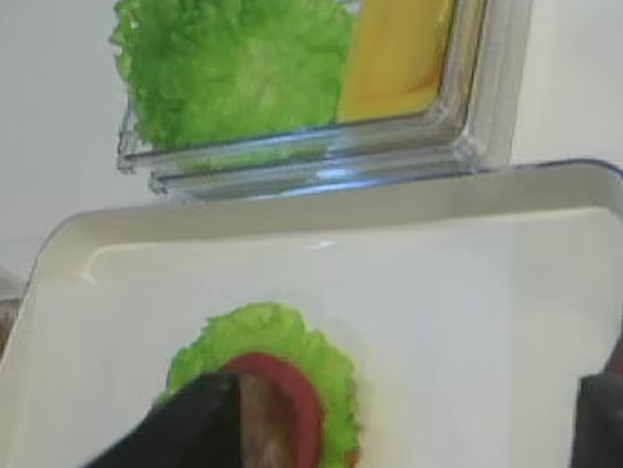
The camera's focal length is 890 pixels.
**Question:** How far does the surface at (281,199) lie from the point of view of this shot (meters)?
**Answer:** 0.452 m.

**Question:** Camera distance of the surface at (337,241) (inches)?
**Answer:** 17.7 in.

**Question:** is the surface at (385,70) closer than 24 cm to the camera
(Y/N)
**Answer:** N.

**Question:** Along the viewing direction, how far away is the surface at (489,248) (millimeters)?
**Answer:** 391 mm.

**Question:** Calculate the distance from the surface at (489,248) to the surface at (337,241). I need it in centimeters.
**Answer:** 8.7 cm.

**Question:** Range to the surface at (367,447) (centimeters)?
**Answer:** 38.6 cm.

